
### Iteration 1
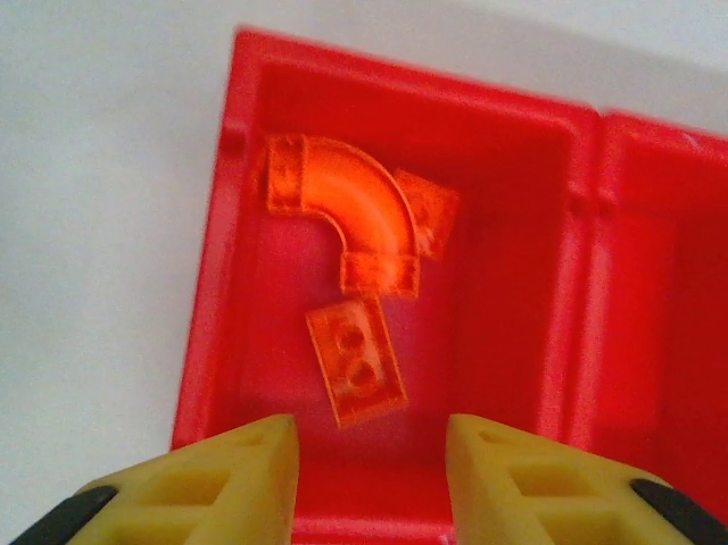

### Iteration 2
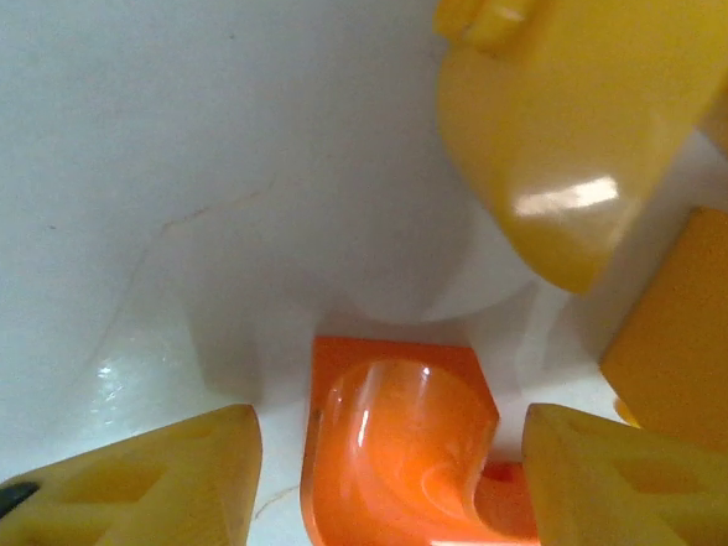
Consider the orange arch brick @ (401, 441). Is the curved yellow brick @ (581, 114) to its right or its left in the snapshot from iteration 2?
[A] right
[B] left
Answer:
A
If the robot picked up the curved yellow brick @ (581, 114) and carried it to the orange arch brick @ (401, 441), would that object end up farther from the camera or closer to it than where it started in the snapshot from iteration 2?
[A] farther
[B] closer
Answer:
A
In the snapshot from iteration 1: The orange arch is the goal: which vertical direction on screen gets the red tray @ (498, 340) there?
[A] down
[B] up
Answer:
B
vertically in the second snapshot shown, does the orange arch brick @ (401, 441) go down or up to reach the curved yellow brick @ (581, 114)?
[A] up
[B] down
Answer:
A
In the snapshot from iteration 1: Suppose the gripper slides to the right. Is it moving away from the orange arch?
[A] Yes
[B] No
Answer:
A
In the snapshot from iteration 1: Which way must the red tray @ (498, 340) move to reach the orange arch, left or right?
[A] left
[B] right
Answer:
A
